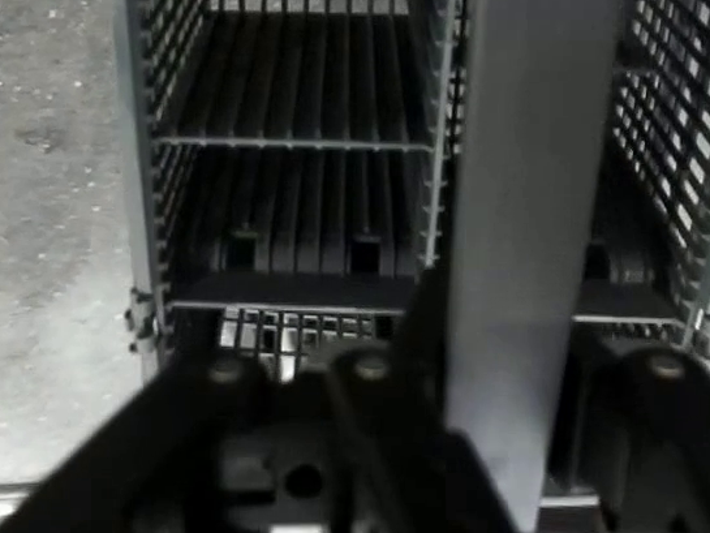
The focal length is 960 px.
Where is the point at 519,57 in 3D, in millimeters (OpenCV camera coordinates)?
(20, -25, 116)

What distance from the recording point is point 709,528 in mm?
96

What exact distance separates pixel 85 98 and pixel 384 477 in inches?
15.12

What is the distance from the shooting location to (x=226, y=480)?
116 millimetres

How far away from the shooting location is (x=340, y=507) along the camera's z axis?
0.11 m

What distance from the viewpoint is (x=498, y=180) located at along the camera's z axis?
12.5 centimetres

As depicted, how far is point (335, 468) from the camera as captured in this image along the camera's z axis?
0.369ft

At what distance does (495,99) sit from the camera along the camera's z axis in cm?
11.9

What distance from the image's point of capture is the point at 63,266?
50.5 centimetres

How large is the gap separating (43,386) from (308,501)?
1.552ft

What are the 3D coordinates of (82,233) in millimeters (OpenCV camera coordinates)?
(-143, -17, 492)

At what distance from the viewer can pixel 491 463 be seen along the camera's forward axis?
14.8 centimetres

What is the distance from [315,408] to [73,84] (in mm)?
356

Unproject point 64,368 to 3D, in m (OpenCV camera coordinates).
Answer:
(-0.170, 0.059, 0.550)

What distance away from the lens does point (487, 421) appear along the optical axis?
144mm

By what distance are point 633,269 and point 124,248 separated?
0.972 ft
